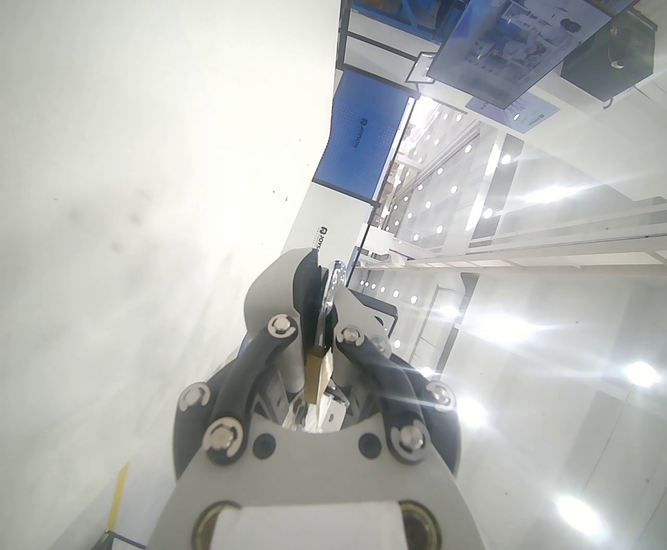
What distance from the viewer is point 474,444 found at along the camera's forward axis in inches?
187.76

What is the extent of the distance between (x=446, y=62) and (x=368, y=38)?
0.978 metres

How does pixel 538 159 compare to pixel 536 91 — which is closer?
pixel 536 91

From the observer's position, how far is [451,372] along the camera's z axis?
5719mm

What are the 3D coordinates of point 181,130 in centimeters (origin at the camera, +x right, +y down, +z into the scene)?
(-8.2, -8.3, 13.8)

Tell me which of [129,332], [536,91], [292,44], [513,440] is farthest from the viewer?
[513,440]

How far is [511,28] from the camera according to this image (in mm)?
1525

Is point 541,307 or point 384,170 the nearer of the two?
point 384,170

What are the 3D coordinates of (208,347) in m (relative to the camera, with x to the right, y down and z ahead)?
(-0.171, 0.108, 0.366)

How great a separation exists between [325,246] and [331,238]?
11.9cm

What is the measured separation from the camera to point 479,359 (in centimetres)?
516.0

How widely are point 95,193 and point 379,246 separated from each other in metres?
7.655

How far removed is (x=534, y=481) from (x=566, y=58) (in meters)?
5.890

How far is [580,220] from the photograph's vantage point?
3964mm

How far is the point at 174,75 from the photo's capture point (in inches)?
4.61

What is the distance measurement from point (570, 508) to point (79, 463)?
5.798 m

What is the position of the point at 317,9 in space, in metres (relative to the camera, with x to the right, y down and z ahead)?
(-0.007, -0.280, 0.244)

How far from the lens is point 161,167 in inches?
5.31

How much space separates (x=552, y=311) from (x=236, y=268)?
18.806 ft

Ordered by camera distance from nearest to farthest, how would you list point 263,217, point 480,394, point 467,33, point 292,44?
point 292,44, point 263,217, point 467,33, point 480,394

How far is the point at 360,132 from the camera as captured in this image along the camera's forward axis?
315.7cm

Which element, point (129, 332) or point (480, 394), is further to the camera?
point (480, 394)

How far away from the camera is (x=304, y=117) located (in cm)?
37.1
